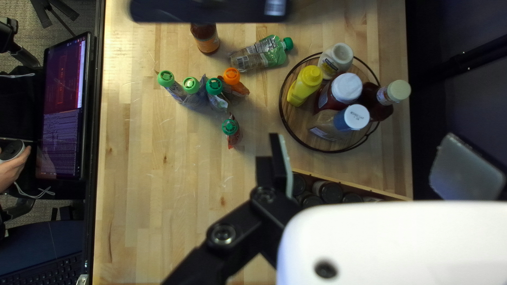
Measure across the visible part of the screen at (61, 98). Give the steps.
Actual size ≈ 35.1 cm
Edge pixels: (58, 177), (64, 42)
Size in the image = √((64 − 58)² + (177 − 42)²) = 135 px
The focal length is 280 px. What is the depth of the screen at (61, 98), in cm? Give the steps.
Distance from the camera = focal length × actual size / size in the image = 280 × 35.1 / 135 = 72.8 cm
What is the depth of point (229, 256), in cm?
10.0
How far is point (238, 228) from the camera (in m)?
0.105
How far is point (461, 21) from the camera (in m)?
0.724
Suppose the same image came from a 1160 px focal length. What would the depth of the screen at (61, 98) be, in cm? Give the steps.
Distance from the camera = focal length × actual size / size in the image = 1160 × 35.1 / 135 = 301.6 cm
